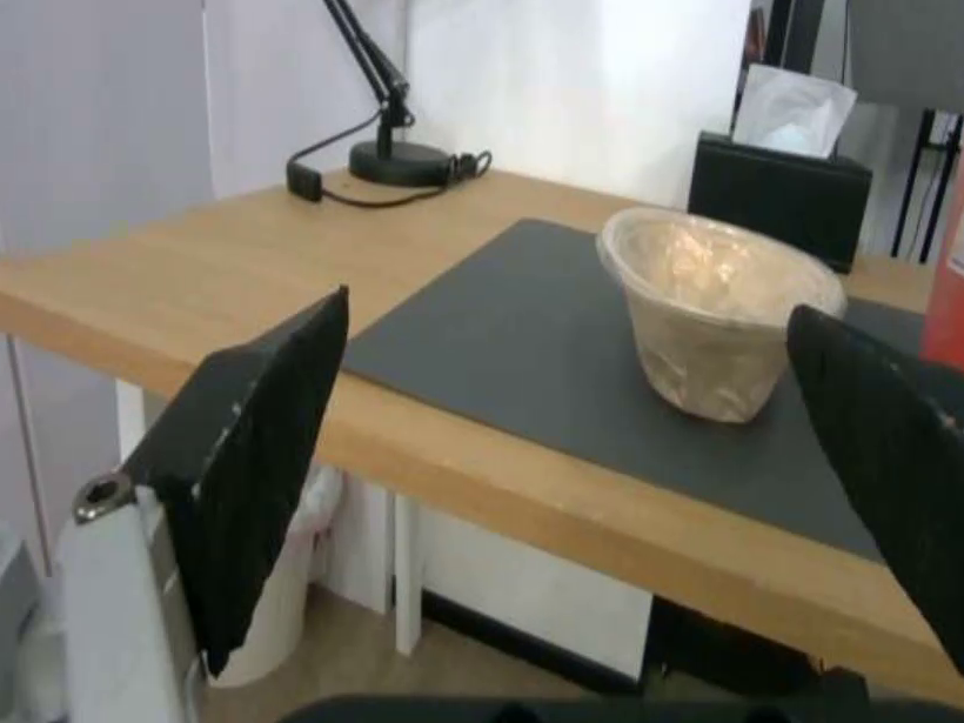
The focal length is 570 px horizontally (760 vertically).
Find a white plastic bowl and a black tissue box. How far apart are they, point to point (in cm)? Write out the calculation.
White plastic bowl: pixel (713, 289), depth ≈ 43.0 cm
Black tissue box: pixel (803, 201), depth ≈ 67.0 cm
Gap in the image plane ≈ 20.9 cm
Depth gap = 67.0 − 43.0 = 24.0 cm
Total distance = √(gap in the image plane² + depth gap²) = √(20.9² + 24.0²) = 31.8 cm
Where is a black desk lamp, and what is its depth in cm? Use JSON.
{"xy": [383, 160], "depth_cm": 76.7}
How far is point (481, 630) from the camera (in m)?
1.205
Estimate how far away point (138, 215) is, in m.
0.949
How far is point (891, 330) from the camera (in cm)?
52.4
